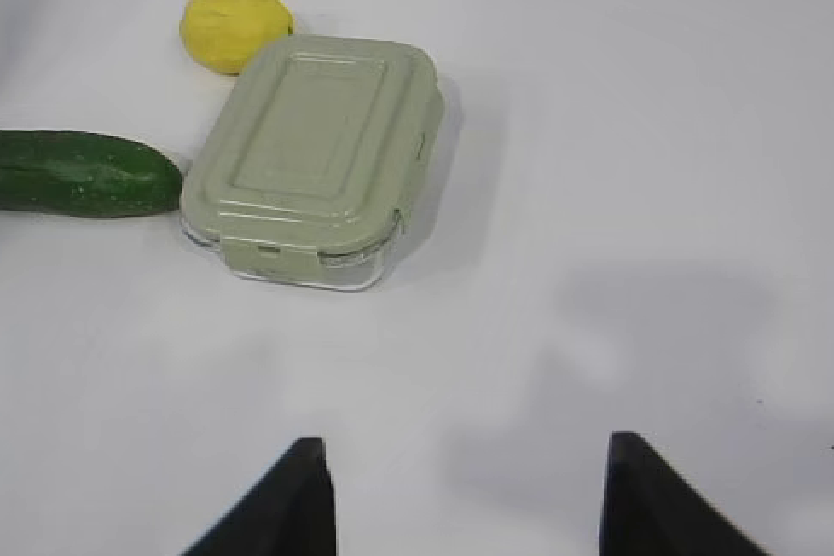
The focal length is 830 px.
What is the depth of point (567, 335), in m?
0.409
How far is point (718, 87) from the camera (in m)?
0.501
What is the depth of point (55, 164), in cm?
43.5
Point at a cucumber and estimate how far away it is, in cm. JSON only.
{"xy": [48, 171], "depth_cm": 43.5}
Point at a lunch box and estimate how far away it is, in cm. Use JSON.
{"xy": [312, 161], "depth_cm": 40.3}
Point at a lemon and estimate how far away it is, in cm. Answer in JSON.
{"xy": [236, 29], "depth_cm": 49.6}
